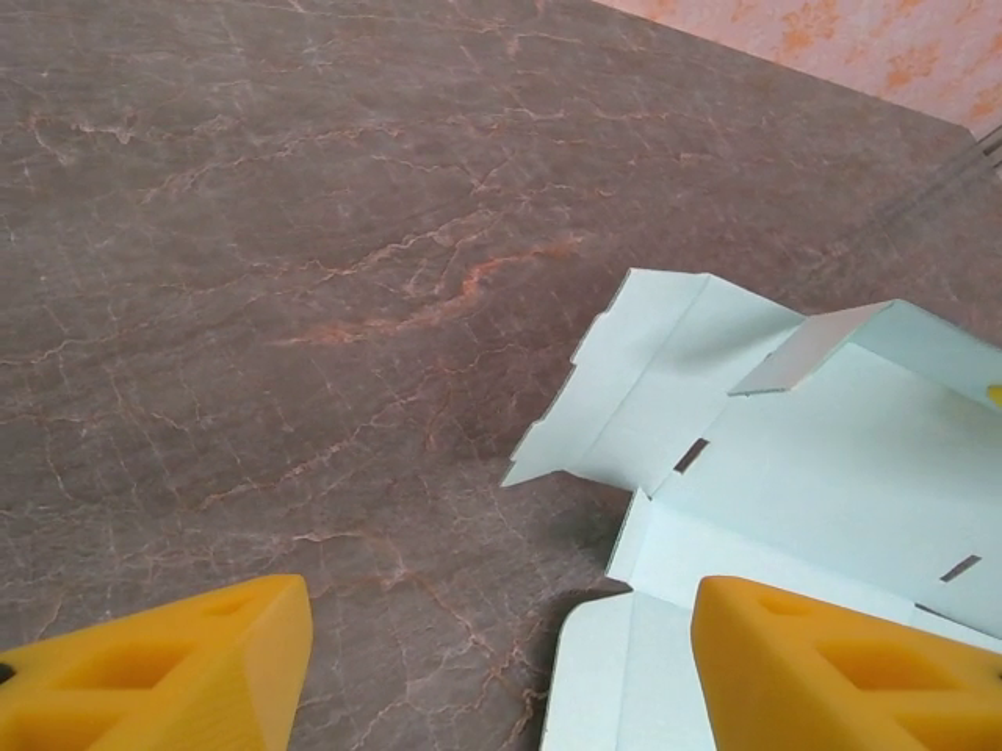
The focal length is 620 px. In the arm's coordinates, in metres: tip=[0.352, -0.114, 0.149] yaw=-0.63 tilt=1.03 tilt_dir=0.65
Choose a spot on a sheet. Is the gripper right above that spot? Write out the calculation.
Sheet: pixel (814, 454)
Going straight down, the gripper lands at: (326, 668)
Gap right in the image: about 0.175 m
Gap up in the image: about 0.078 m
Image right, in the arm's axes = (cos(yaw), sin(yaw)) = (cos(-0.63), sin(-0.63)) = (0.808, -0.589)
Image up, in the arm's axes = (-sin(yaw), cos(yaw)) = (0.589, 0.808)
Move = gap right * image right + gap up * image up = 0.175 * (0.808, -0.589) + 0.078 * (0.589, 0.808) = (0.187, -0.040) m
New position = tip + move = (0.352, -0.114) + (0.187, -0.040) = (0.539, -0.154) m
Length of the move = sqrt(0.187^2 + (-0.040)^2) = 0.191 m
Lined up (within 0.02 m)? 0.191 >= 0.02, so no
